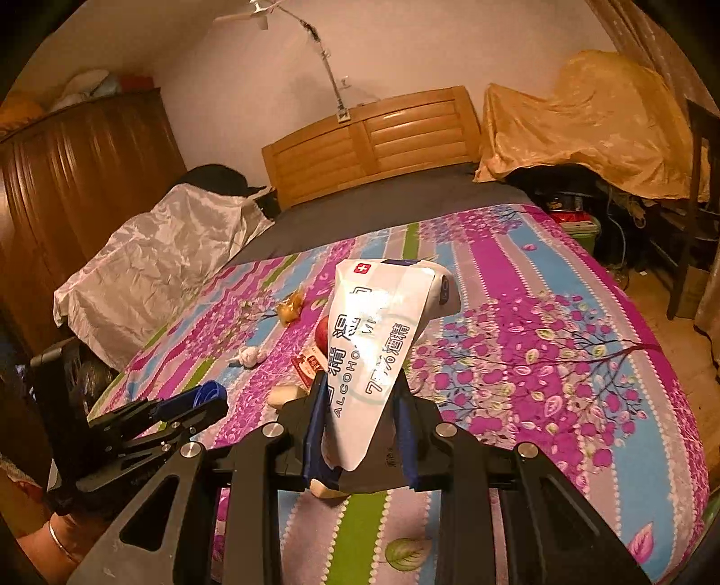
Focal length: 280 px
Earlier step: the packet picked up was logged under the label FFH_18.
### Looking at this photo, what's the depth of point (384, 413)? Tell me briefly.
It's about 10.0 centimeters away.

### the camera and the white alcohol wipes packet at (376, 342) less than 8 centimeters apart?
no

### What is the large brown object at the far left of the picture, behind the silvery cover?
It is a wooden wardrobe.

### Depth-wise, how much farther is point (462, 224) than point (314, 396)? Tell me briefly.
Close to 69.8 centimeters.

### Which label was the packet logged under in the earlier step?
FFH_18

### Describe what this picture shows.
A gripper holds a white packet over a bed with a colourful floral striped sheet, with a few small items on the bed and a second gripper at the left.

